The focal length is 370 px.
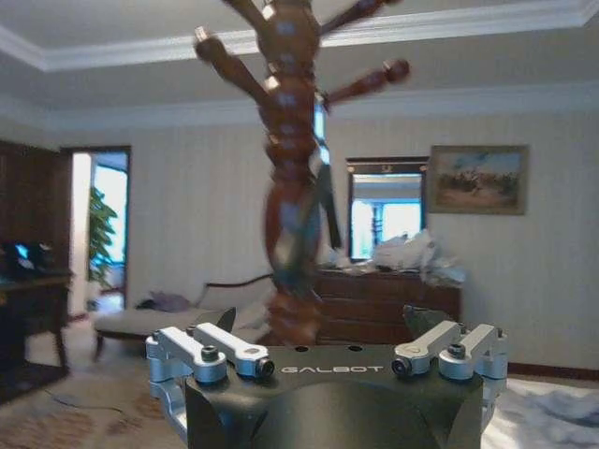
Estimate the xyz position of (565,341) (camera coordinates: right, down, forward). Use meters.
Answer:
(2.257, 0.968, 3.142)

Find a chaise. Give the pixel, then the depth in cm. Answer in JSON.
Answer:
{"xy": [160, 319], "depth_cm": 321.5}

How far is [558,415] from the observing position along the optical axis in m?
1.02

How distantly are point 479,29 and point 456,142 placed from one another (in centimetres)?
113.4

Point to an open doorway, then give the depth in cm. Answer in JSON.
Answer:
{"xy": [101, 229], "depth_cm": 512.8}

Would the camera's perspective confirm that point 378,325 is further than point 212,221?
No

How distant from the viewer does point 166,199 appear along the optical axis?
12.872 ft

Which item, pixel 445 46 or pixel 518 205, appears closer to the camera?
pixel 445 46

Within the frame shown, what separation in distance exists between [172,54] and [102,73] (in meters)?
0.77

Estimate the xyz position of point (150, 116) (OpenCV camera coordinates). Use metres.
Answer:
(-1.648, -1.223, 3.989)

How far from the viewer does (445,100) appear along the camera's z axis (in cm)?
338.1

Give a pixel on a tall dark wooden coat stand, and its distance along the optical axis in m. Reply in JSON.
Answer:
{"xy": [292, 179], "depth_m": 0.482}

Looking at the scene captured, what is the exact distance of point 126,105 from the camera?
3.93 meters

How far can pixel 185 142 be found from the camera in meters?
3.90

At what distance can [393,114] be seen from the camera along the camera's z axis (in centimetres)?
347.3

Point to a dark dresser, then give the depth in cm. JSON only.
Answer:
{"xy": [388, 303], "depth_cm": 295.0}

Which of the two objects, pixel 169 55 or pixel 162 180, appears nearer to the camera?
pixel 169 55

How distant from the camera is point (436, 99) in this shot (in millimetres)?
3396

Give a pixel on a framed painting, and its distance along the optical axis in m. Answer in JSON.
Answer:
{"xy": [477, 181], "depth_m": 3.307}

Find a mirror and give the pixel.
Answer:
(386, 210)

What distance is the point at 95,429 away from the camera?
6.975ft

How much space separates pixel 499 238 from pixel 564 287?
66.6cm

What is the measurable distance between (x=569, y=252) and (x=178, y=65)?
142.86 inches
